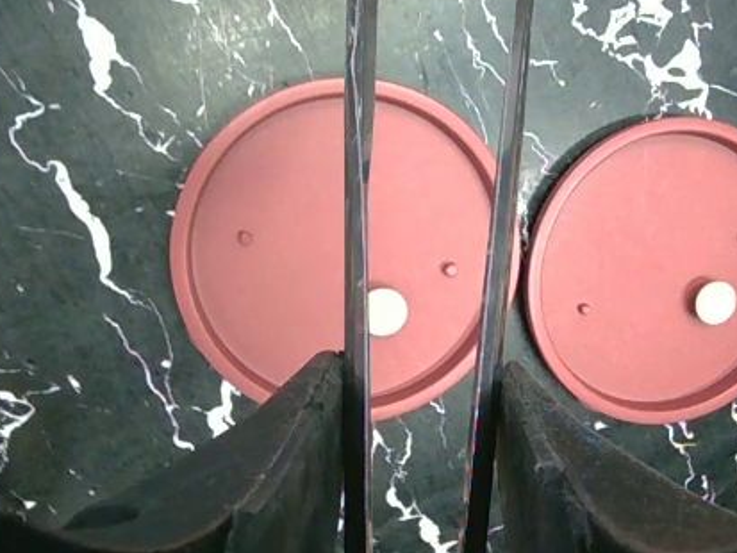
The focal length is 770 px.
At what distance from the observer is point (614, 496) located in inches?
3.06

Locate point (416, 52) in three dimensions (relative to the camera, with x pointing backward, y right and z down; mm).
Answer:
(-321, 21, -93)

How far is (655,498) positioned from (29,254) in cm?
28.9

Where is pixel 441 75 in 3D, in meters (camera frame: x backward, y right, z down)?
(-0.325, 0.032, -0.085)

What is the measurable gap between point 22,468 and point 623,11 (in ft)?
1.059

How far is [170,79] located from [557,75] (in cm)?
16.2

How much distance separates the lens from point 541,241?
13.31 inches

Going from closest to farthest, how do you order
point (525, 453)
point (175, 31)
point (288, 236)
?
1. point (525, 453)
2. point (175, 31)
3. point (288, 236)

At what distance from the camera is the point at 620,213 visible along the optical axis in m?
0.347

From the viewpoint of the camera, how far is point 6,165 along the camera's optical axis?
1.005 feet

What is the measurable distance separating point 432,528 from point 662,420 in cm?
12.3

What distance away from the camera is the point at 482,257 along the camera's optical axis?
340 mm

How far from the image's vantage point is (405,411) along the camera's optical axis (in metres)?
0.337

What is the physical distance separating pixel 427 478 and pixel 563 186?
15.0cm

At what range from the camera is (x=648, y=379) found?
1.205 ft

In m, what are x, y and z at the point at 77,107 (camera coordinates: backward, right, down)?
(-0.306, -0.111, -0.065)

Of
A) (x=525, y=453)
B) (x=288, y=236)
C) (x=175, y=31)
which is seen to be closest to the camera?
(x=525, y=453)

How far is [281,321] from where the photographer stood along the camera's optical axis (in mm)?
333

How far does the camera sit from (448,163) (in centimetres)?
32.9

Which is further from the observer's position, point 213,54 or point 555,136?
point 555,136

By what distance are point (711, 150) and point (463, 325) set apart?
142mm

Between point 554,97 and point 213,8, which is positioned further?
point 554,97
